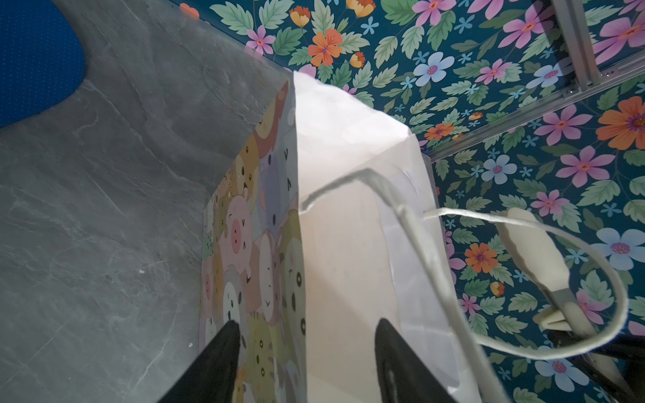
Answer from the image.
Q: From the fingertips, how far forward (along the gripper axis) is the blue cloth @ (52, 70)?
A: Roughly 9.3 inches.
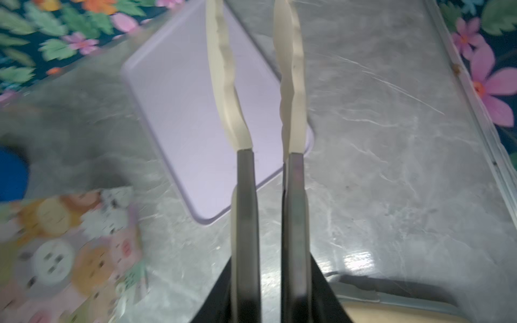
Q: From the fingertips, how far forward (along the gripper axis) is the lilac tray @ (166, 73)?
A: Roughly 14.1 inches.
